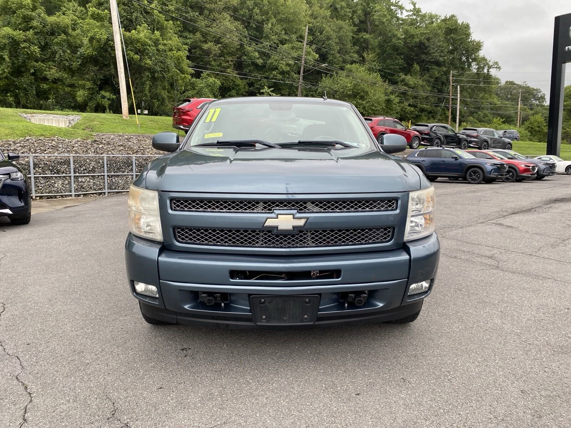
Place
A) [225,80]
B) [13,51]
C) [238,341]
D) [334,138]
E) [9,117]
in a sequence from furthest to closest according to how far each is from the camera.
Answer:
[225,80], [13,51], [9,117], [334,138], [238,341]

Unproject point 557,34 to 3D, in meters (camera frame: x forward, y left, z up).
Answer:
(25.28, -15.73, 10.38)

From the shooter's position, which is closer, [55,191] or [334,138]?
[334,138]

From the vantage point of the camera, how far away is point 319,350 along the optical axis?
3.07 metres

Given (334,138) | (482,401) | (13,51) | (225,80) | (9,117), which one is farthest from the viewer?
(225,80)

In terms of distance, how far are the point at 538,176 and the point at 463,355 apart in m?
21.4

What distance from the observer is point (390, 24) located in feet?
236

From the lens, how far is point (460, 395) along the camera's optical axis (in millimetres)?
2516

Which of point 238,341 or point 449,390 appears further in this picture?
point 238,341

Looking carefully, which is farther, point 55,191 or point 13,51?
point 13,51

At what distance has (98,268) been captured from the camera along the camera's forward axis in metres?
5.16

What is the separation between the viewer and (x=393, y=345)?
315 cm

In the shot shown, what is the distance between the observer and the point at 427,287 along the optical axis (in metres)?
2.82

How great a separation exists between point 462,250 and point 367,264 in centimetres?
423

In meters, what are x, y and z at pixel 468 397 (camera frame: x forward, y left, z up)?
(2.50, -1.04, -1.05)

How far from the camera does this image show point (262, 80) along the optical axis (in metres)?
56.2

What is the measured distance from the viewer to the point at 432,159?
62.3 feet

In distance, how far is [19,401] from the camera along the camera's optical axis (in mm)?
2428

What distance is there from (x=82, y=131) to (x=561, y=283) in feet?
59.0

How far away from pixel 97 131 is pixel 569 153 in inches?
1678

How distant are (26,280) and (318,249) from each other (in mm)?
3674

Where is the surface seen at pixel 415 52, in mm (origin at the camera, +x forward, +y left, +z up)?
(68125, -20339, 25235)

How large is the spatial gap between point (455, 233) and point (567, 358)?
4754 mm
